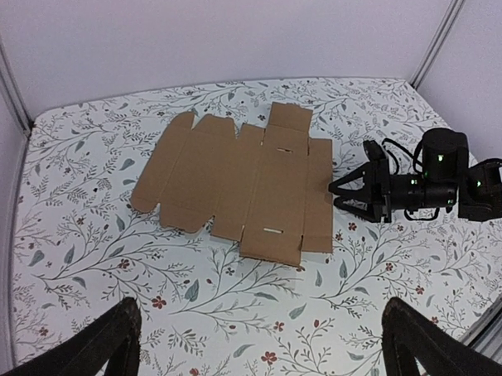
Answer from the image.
the cardboard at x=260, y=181 depth from viewpoint (millimetres): 486
